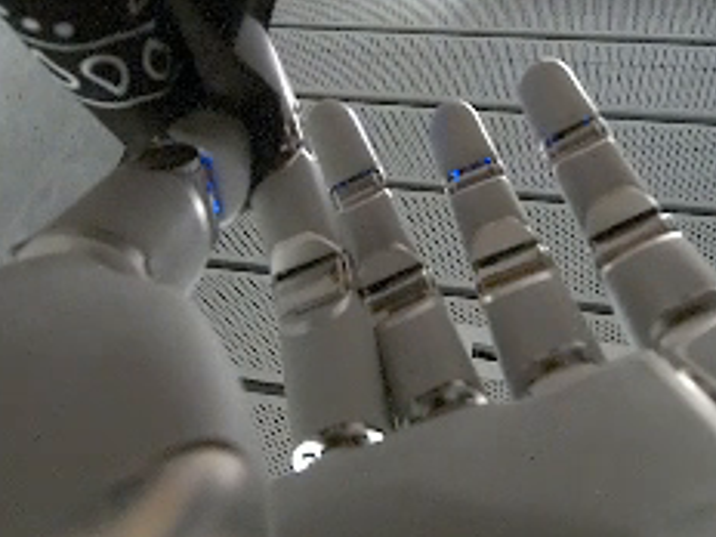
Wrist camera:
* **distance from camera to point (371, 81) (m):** 1.45
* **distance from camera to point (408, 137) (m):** 1.36
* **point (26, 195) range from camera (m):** 1.11
